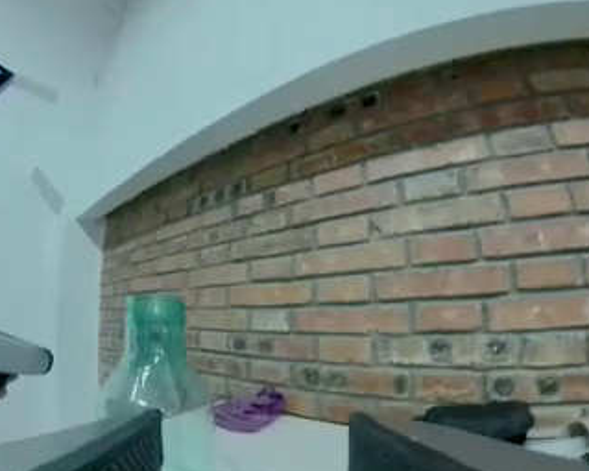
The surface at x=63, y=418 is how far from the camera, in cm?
About 81.8 cm from the camera.

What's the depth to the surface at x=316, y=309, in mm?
Roughly 551 mm from the viewpoint.

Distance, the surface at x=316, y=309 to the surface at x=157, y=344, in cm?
roughly 37.3 cm

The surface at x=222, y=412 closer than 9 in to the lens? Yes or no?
No.

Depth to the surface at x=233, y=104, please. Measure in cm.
About 62.6 cm.

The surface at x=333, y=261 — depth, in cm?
Looks like 56.2 cm.

